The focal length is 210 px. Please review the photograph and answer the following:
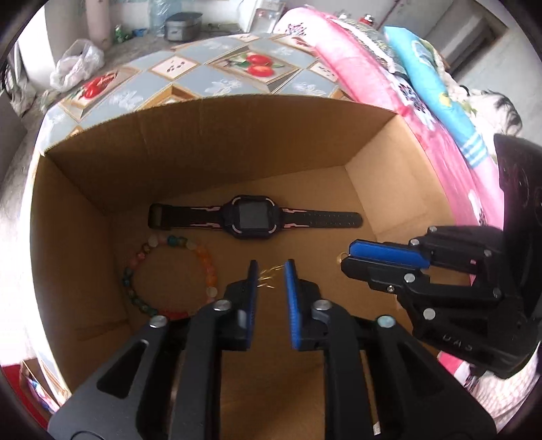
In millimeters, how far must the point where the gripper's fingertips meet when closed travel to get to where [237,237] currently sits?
65

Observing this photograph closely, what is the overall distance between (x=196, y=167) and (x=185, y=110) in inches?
2.33

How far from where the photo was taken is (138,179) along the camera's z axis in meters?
0.136

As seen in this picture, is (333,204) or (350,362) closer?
(350,362)

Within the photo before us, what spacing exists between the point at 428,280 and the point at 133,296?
220mm

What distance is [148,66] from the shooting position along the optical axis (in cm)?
23.3

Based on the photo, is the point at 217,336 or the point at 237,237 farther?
the point at 237,237

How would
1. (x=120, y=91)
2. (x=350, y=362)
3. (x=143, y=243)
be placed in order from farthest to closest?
(x=120, y=91)
(x=143, y=243)
(x=350, y=362)

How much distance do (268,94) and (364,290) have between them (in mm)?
219

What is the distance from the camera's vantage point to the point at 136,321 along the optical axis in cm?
13.7

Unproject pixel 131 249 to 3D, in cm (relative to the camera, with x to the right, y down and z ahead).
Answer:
(-12.8, 3.1, 15.6)

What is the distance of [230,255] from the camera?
185 millimetres

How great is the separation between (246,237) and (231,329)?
0.118 metres

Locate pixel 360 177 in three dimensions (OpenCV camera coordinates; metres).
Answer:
(0.111, -0.048, 0.241)

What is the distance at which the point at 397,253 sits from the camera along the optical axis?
11.8 cm

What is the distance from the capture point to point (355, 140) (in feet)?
0.667

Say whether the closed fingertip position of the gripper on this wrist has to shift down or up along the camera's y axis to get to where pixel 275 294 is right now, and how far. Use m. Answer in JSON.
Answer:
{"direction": "down", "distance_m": 0.039}

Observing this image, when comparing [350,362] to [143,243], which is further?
[143,243]

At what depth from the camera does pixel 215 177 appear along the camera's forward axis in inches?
7.19

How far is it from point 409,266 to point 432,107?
0.620 m

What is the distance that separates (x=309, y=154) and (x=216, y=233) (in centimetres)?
12.1

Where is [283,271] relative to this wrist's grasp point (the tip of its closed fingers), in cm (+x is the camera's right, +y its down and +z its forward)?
(1.0, 1.9, 6.4)

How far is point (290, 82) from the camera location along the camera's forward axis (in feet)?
0.990

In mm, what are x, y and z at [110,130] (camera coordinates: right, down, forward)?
(-93, -49, 85)

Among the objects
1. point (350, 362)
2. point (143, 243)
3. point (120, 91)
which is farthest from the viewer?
point (120, 91)

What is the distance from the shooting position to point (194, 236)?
18.0 centimetres

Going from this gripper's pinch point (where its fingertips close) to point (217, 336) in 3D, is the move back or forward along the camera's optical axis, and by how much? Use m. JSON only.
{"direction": "back", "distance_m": 0.067}
